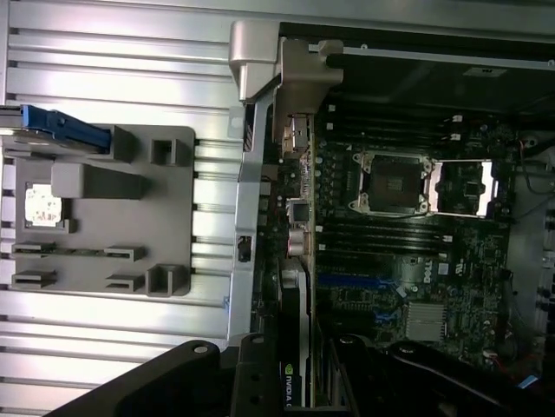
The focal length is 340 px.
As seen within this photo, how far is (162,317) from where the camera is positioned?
0.429 meters

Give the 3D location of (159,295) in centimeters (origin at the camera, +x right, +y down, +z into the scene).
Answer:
(-13.4, 9.4, 38.7)

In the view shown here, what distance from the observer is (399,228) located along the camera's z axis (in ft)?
1.310

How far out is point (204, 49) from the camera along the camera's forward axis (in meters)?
0.415

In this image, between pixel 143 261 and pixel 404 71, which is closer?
pixel 404 71

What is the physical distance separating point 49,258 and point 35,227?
0.141 feet

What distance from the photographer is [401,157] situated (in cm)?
39.7

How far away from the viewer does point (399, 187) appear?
39.7 centimetres

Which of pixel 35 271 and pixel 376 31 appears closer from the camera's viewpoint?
pixel 376 31

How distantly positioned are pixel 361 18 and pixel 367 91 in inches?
4.41

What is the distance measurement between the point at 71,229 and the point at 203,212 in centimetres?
16.1

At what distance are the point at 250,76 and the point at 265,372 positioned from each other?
21.8cm

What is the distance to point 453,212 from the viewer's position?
1.306 feet

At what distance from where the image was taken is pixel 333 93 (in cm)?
37.7

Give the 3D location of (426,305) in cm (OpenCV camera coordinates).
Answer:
(17.5, 10.8, 39.8)

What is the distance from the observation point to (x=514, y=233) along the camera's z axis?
413 millimetres

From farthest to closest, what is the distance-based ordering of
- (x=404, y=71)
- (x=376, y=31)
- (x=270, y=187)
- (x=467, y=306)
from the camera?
(x=467, y=306) > (x=270, y=187) > (x=404, y=71) > (x=376, y=31)

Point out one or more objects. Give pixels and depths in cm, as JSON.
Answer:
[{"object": "card", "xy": [295, 348], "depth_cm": 13.7}]
